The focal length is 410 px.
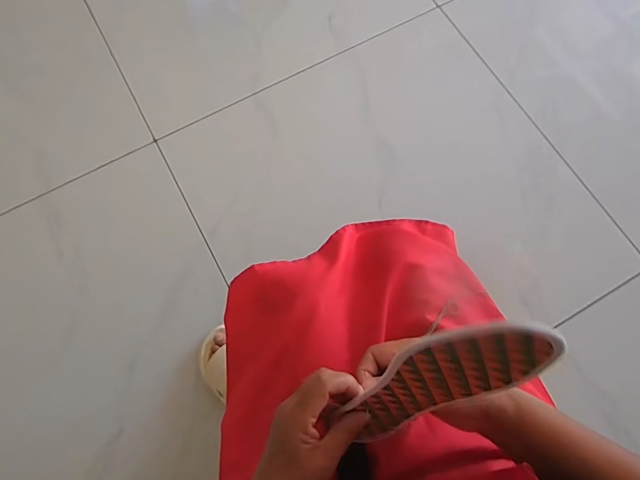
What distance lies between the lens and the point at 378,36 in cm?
100.1

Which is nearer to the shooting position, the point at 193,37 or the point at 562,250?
the point at 562,250

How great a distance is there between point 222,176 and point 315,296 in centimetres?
56.1

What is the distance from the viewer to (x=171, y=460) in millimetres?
772

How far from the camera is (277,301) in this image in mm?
458

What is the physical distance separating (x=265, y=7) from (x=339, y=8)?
0.200m

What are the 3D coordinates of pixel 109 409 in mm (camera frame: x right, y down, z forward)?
(-408, 330, 799)

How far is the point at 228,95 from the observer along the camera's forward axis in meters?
0.986

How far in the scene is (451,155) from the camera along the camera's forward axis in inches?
36.47

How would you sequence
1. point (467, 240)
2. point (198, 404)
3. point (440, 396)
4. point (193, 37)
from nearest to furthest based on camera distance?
point (440, 396)
point (198, 404)
point (467, 240)
point (193, 37)

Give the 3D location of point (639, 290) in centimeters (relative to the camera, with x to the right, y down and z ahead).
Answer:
(69.6, 10.9, 88.0)

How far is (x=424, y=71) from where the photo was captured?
98.8 centimetres

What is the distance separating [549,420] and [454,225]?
60.9cm

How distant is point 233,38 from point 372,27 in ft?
1.174

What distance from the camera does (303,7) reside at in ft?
3.443

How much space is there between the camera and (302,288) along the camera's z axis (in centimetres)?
45.6

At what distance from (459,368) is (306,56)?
0.904m

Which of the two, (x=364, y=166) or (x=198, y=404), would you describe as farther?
(x=364, y=166)

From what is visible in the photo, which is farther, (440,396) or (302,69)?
(302,69)

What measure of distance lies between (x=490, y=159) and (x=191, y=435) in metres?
0.855

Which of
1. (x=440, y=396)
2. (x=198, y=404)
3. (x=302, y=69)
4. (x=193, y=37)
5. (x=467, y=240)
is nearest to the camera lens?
(x=440, y=396)

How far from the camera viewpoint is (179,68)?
1035 mm

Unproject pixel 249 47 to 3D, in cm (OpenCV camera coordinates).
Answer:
(-17.9, -48.5, 102.6)
